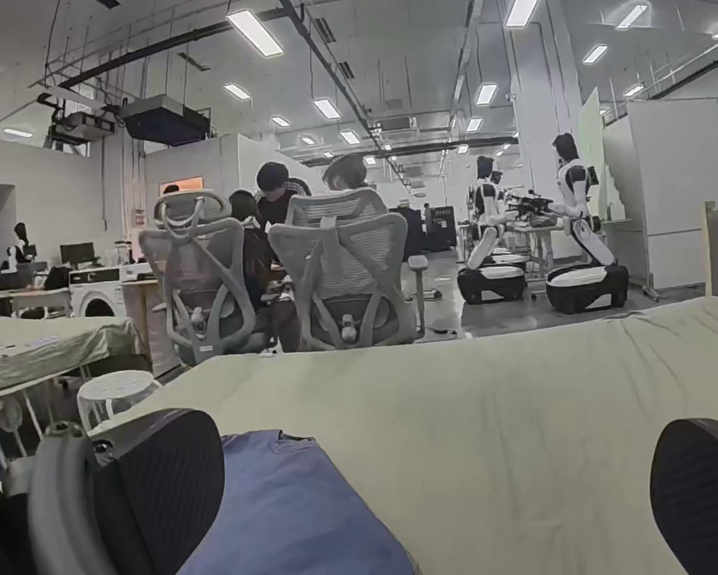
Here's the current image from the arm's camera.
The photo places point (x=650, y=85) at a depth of 6.10 m.
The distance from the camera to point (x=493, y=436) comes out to 0.68 m.
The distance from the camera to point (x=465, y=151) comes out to 7.79 m.
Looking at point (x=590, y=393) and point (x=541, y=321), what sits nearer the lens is point (x=590, y=393).
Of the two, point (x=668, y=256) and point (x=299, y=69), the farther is point (x=299, y=69).
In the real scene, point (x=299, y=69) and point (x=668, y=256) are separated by 7.59 m, point to point.
